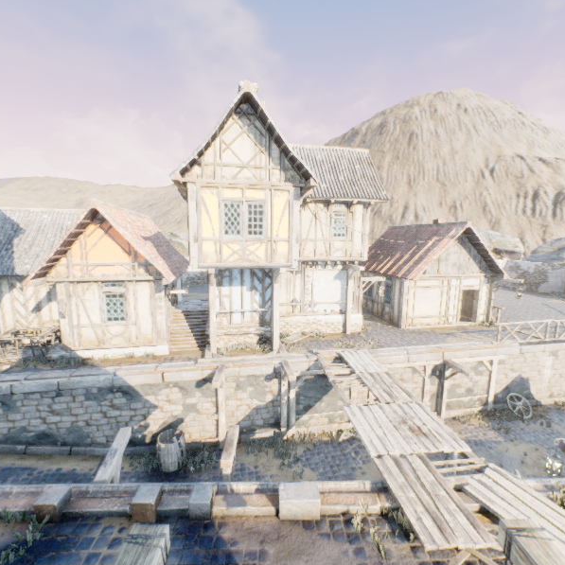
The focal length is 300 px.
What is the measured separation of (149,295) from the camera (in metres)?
12.8

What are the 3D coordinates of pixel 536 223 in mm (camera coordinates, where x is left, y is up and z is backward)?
(-41910, 9691, -50484)

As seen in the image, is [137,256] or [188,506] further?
[137,256]

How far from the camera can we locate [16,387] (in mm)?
10389

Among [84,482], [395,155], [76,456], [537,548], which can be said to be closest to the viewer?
[537,548]

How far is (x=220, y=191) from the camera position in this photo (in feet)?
35.9

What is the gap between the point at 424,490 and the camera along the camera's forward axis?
5.88 metres

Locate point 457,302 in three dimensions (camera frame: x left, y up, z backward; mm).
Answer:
(-10355, -1179, -17998)

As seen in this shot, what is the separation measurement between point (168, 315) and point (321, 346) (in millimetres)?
7245

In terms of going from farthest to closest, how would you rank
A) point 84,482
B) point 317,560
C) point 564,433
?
point 564,433 → point 84,482 → point 317,560

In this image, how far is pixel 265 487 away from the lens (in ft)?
20.1

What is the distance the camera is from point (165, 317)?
13.1m

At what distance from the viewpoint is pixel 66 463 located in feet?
35.1

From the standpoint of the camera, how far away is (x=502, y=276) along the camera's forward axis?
685 inches

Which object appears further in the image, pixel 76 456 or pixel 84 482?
pixel 76 456

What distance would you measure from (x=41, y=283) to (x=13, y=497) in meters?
7.92

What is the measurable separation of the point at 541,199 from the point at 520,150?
80.9 feet

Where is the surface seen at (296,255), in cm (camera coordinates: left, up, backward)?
(-55, 108, -1192)

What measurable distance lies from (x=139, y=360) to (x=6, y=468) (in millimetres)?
5128

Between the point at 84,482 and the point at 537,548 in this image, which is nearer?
the point at 537,548

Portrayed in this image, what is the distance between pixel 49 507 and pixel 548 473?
11.9 m

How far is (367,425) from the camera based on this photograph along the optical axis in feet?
25.9

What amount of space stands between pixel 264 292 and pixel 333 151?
28.9ft
